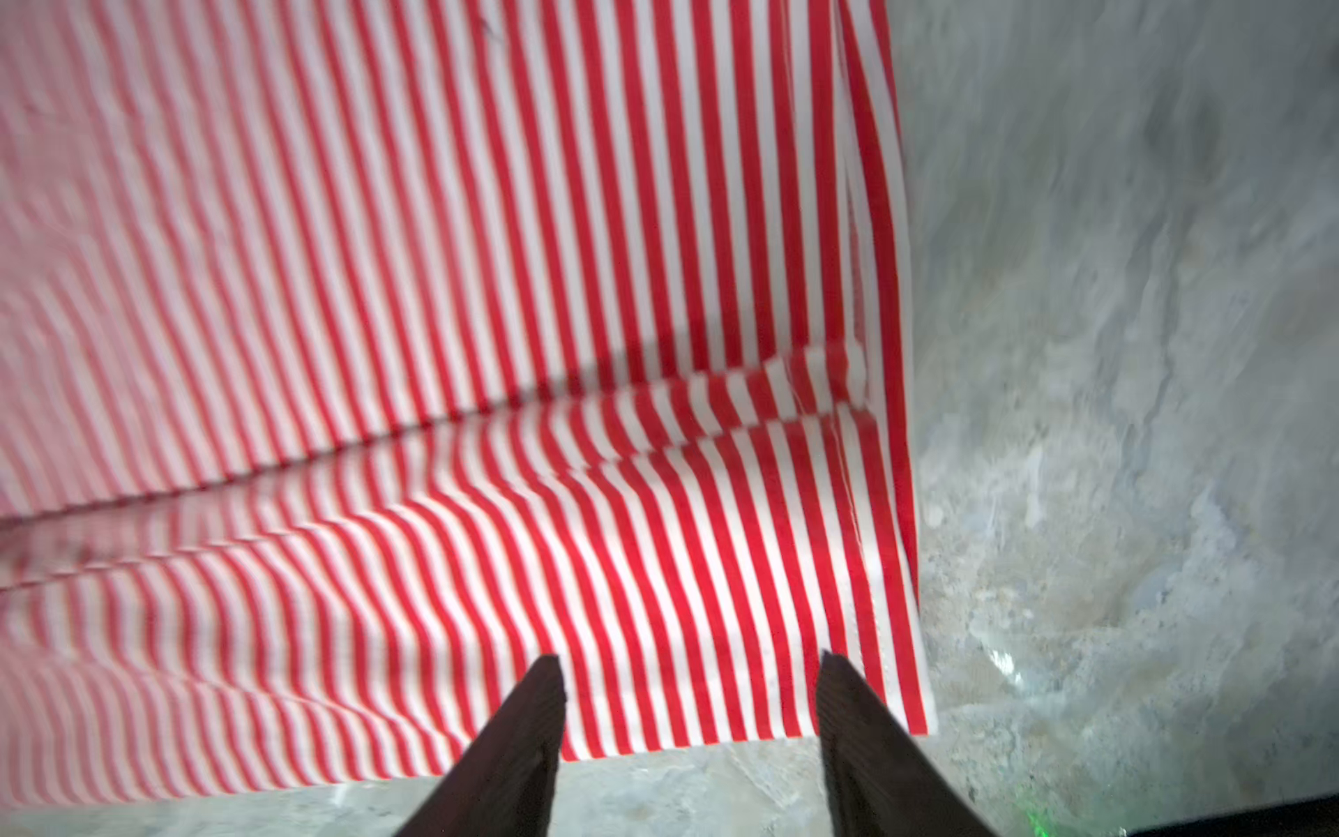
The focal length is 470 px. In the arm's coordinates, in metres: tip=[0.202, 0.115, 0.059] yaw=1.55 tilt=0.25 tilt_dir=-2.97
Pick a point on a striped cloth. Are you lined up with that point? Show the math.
Striped cloth: pixel (457, 341)
Where the gripper would land: (689, 546)
Gap right in the picture ≈ -0.066 m
Gap up in the picture ≈ 0.059 m
Picture right, in the arm's axes = (cos(yaw), sin(yaw)) = (cos(1.55), sin(1.55)) = (0.021, 1.000)
Picture up, in the arm's axes = (-sin(yaw), cos(yaw)) = (-1.000, 0.021)
Move = gap right × picture right + gap up × picture up = -0.066 × (0.021, 1.000) + 0.059 × (-1.000, 0.021) = (-0.060, -0.065) m
Goal = tip + move = (0.202, 0.115) + (-0.060, -0.065) = (0.142, 0.050) m
Distance to move = √((-0.060)² + (-0.065)²) = 0.088 m
Lined up (within 0.02 m)? 0.088 ≥ 0.02, so no
